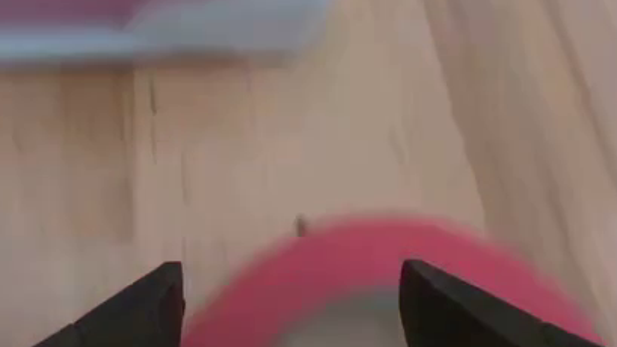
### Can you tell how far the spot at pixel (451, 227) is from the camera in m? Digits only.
0.16

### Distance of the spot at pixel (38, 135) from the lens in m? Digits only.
0.15

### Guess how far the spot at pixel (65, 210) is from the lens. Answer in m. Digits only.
0.14

